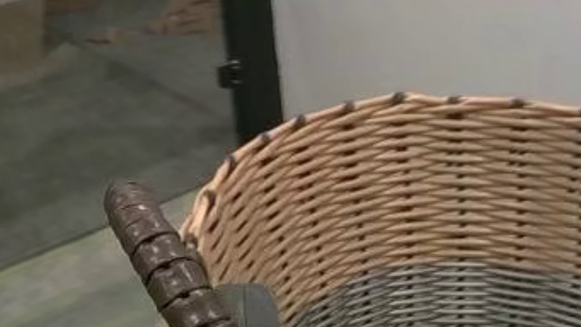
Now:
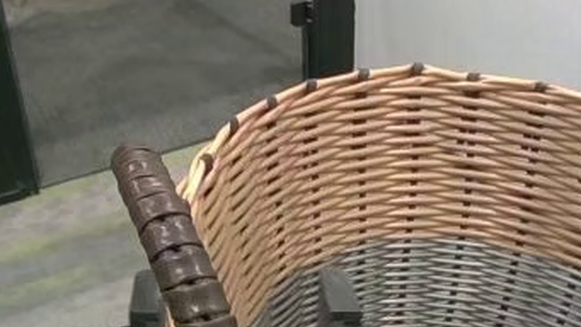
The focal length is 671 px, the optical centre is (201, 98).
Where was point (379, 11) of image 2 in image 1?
[303, 65]
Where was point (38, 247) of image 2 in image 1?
out of view
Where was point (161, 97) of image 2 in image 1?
[98, 170]
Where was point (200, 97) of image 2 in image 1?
[137, 166]
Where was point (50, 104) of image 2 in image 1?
out of view
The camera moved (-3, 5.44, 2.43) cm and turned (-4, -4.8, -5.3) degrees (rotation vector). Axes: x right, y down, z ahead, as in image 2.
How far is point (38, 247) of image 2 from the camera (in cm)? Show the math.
Match in image 1: out of view, so can't triangulate
Depth by eye ~ 164.8 cm
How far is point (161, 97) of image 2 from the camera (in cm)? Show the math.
Match in image 1: (98, 170)
Lens distortion: small
Without the rotation = (98, 170) rotated by (4, 4.8, 5.3) degrees = (151, 115)
Disparity in y = 115 - 97 = 18 px
Pixels from centre = 115 - 98 = 17 px
Depth = (focal length * move down - pixels from centre * move ahead) / disparity = (671 * 5.44 - 17 * 2.43) / 18 = (3650.24 - 41.31) / 18 = 3608.93 / 18 = 200.5 cm
